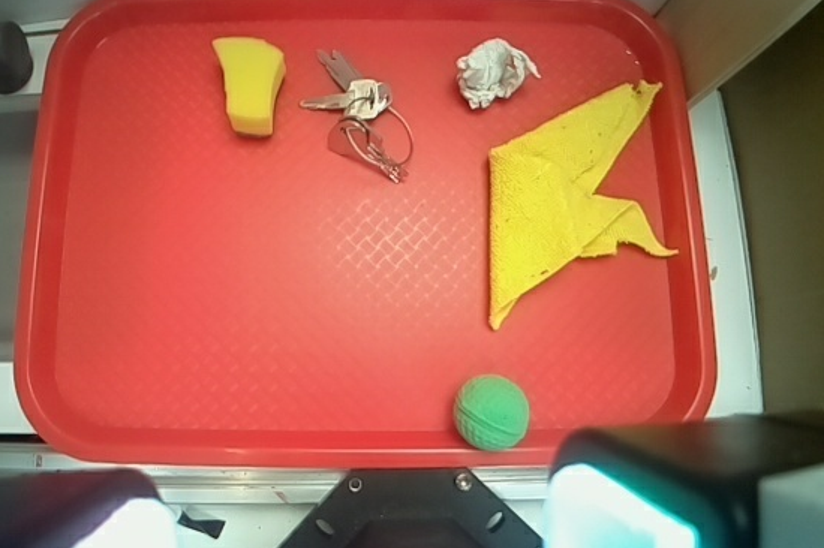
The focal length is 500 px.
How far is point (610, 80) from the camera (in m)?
0.321
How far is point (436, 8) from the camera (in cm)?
32.1
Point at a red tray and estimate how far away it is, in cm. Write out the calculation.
Position in the image: (214, 312)
Edge pixels: (27, 224), (700, 224)
Size in pixels = 700 - 27 = 673 px
Real size ≈ 40.6 cm
Distance from the camera = focal length · real size / size in pixels = 500 · 40.6 / 673 = 30.2 cm
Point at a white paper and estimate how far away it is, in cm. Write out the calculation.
Position in the image: (496, 71)
Edge pixels: (462, 92), (522, 52)
Size in pixels = √((522 - 462)² + (92 - 52)²) = 72 px
Real size ≈ 4.4 cm
Distance from the camera = focal length · real size / size in pixels = 500 · 4.4 / 72 = 30.6 cm
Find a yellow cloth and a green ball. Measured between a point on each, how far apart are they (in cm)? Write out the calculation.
Yellow cloth: pixel (558, 205), depth ≈ 28.8 cm
Green ball: pixel (493, 412), depth ≈ 27.1 cm
Difference in the image plane ≈ 12.5 cm
Depth difference = 28.8 - 27.1 = 1.7 cm
Distance = √(difference in the image plane² + depth difference²) = √(12.5² + 1.7²) = 12.6 cm
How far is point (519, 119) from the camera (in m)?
0.317
